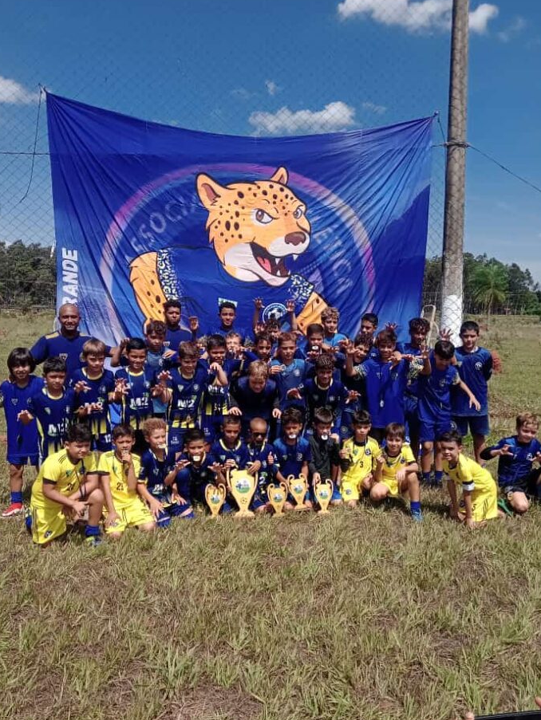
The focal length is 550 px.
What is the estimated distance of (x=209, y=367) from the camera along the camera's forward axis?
554cm

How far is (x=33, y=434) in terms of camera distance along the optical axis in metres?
5.11

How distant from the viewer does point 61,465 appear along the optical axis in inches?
176

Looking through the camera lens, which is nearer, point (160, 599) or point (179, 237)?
point (160, 599)

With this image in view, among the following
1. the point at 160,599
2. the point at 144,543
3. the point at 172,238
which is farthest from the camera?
the point at 172,238

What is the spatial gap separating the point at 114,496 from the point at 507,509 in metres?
3.65

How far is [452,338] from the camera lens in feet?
21.7

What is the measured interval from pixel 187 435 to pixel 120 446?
667mm

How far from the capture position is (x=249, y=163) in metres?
6.81

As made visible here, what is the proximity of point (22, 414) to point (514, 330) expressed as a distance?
37.2m

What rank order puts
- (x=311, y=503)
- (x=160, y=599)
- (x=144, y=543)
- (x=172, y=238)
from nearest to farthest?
1. (x=160, y=599)
2. (x=144, y=543)
3. (x=311, y=503)
4. (x=172, y=238)

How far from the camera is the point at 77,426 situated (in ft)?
14.9

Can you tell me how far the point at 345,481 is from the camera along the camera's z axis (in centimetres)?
560

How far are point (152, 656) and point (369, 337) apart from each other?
13.9 ft

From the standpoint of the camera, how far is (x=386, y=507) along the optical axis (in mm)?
5347

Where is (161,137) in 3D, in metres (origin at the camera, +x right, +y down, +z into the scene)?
(-1.31, -2.68, 6.60)

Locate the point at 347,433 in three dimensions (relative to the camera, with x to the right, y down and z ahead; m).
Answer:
(0.82, 0.78, 5.83)

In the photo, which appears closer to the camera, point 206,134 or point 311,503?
point 311,503

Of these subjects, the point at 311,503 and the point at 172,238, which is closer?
the point at 311,503

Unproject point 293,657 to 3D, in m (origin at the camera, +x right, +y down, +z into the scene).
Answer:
(0.12, 1.60, 2.95)

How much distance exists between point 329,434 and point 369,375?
2.60 feet

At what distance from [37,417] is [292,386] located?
7.97 ft

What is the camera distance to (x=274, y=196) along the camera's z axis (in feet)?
22.5
